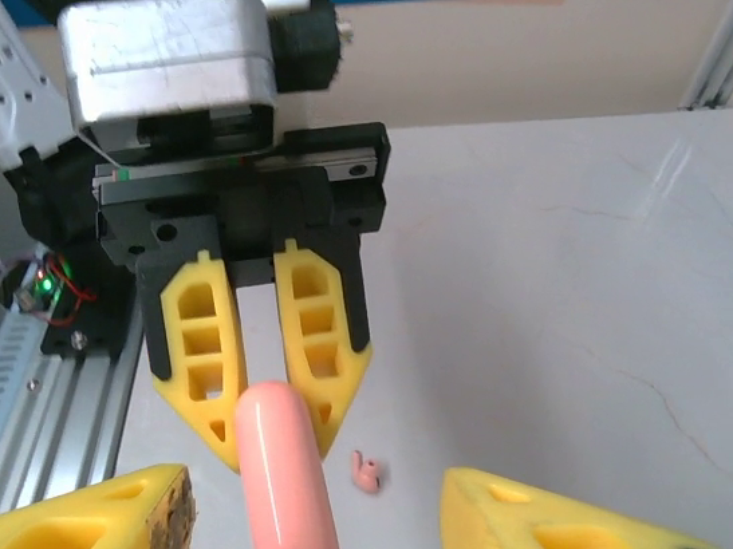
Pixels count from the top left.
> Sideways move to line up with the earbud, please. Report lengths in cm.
Right 3.6 centimetres
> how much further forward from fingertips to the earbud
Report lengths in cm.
19.6 centimetres
